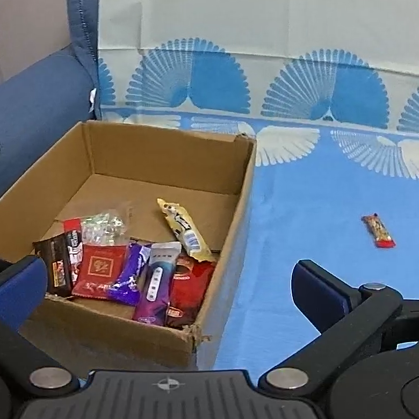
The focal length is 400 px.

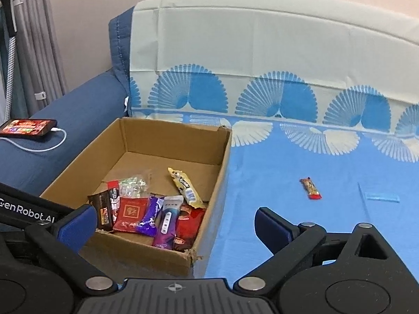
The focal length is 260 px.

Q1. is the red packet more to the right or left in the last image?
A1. left

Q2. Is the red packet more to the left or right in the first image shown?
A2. left

